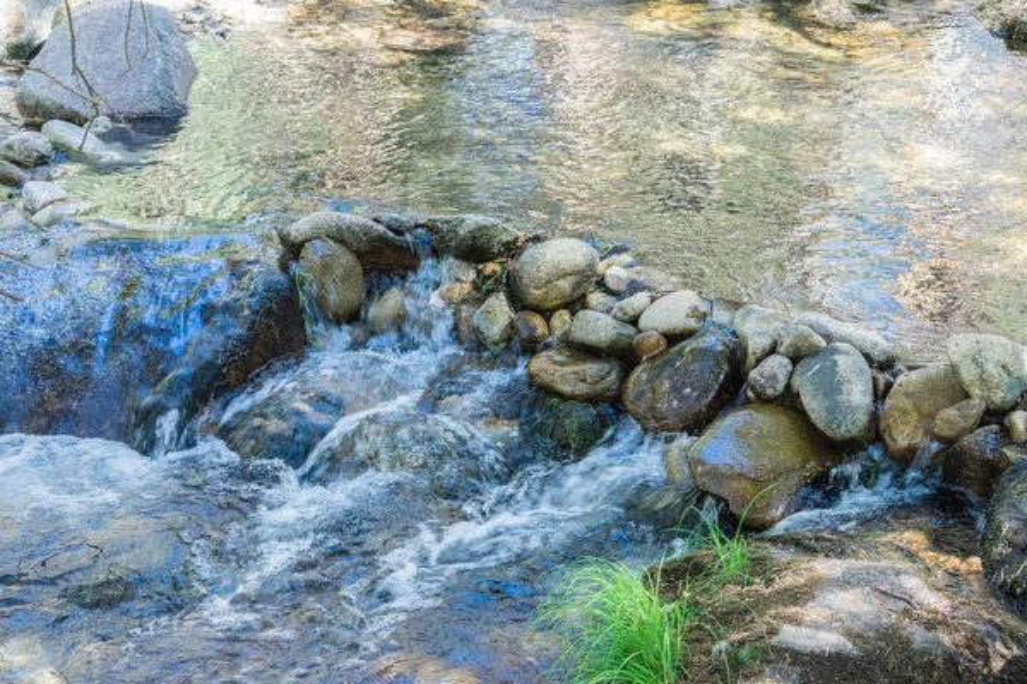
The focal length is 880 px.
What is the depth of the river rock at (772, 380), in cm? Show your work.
Opposite edges: (769, 355), (769, 402)
Real span ≈ 22.5 cm
Span in the image = 402 - 355 = 47 px
Distance from the camera = focal length * real span / span in the image = 880 * 22.5 / 47 = 421.3 cm
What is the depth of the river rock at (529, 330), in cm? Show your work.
Opposite edges: (531, 310), (531, 351)
Real span ≈ 23.2 cm
Span in the image = 351 - 310 = 41 px
Distance from the camera = focal length * real span / span in the image = 880 * 23.2 / 41 = 498.0 cm
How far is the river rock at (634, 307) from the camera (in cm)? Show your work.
Opposite edges: (644, 291), (620, 320)
Real span ≈ 20.9 cm
Span in the image = sqrt((644 - 620)^2 + (320 - 291)^2) = 38 px
Distance from the camera = focal length * real span / span in the image = 880 * 20.9 / 38 = 484.0 cm
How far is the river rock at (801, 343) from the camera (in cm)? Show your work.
Opposite edges: (782, 331), (819, 351)
Real span ≈ 20.3 cm
Span in the image = sqrt((819 - 782)^2 + (351 - 331)^2) = 42 px
Distance from the camera = focal length * real span / span in the image = 880 * 20.3 / 42 = 425.3 cm
